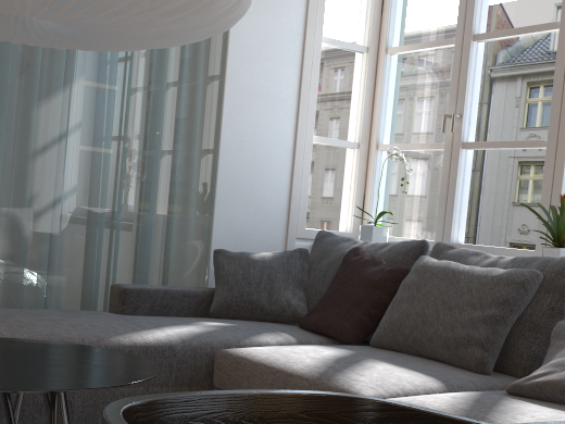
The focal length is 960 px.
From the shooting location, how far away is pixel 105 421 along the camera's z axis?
1.03 m

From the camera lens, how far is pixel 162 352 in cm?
355

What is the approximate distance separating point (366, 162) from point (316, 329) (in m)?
1.59

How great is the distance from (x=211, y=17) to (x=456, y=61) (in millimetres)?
2086

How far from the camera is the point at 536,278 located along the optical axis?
135 inches

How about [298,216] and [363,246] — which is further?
[298,216]

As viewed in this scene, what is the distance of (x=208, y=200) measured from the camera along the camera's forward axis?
4915 millimetres

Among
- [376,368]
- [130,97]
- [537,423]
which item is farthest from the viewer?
[130,97]

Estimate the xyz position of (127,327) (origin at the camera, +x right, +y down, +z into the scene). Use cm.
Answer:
(-60, 45, 373)

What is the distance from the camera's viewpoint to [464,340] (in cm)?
339

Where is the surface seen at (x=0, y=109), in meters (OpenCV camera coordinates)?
(-1.24, -0.44, 4.35)

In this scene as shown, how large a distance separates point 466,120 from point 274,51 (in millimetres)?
18089

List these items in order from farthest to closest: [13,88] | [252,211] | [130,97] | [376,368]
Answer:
[252,211] → [130,97] → [13,88] → [376,368]

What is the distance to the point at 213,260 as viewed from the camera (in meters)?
4.66

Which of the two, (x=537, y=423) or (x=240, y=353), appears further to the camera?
(x=240, y=353)

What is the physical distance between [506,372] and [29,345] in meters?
1.66

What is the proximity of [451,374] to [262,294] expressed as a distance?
1368 millimetres

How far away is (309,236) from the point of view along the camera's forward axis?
17.2 feet

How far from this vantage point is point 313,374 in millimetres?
3144

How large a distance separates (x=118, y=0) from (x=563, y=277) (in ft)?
5.88

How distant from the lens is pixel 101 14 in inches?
115

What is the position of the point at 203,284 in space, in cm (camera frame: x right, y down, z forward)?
(-40, 37, 492)

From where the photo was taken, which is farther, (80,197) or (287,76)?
(287,76)
